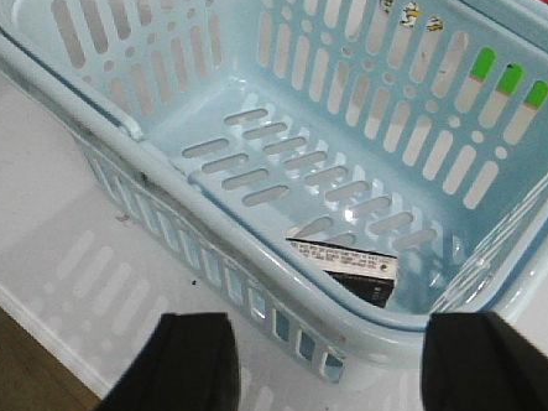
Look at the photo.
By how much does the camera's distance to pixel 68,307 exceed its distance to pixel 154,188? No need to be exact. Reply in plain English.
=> Behind pixel 154,188, at a greater camera distance, sits pixel 68,307, by 156 millimeters.
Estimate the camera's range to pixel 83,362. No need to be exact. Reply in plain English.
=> The photo places pixel 83,362 at a depth of 409 millimeters.
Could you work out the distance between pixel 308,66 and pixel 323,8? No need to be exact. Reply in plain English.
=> A straight line from pixel 308,66 to pixel 323,8 would be 58 millimeters long.
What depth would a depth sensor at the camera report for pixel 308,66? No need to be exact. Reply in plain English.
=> Seen from the camera, pixel 308,66 lies at a depth of 478 millimeters.
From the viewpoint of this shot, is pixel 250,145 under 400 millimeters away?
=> no
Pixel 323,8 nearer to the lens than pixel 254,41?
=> yes
